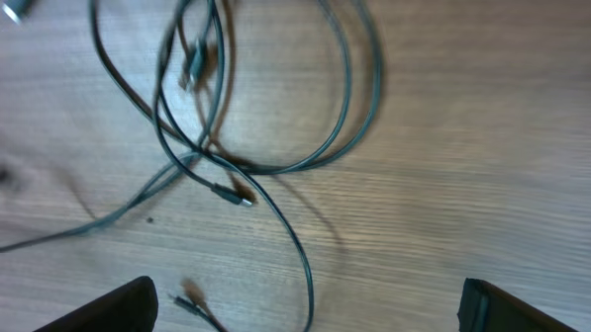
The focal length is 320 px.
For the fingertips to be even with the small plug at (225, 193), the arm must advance 136 millimeters.
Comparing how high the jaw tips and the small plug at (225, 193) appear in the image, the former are lower.
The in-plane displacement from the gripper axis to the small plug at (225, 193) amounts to 65 millimeters to the left and 37 millimeters down.
